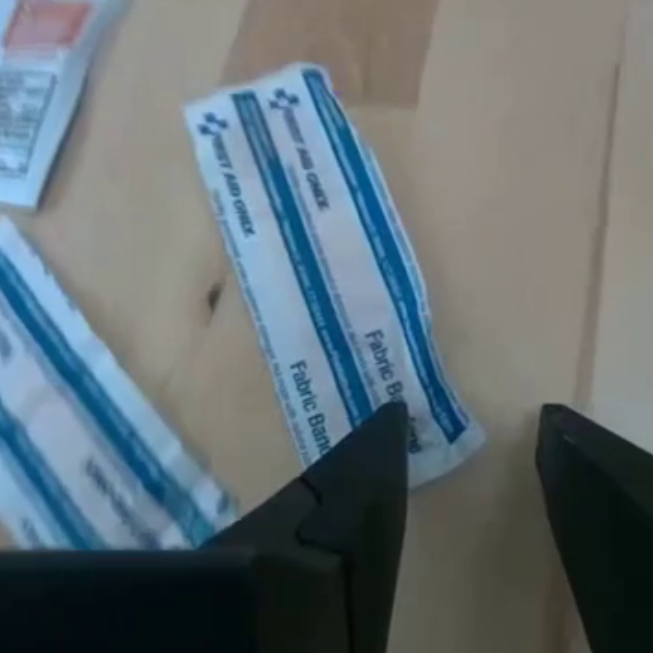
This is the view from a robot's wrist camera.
(1) Suppose I flip the picture like a mirror. Where does the white-and-blue strip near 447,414 land relative to the white-and-blue bandage packet near 317,245: right or left?
Solution: left
(2) To tow the white-and-blue bandage packet near 317,245 over to the white-and-blue strip, which way should the robot drag it, right or left?
Solution: right
(3) With image rows numbered from the top starting at zero, is the row number of the white-and-blue strip smaller than that of the white-and-blue bandage packet near 317,245?
Solution: no
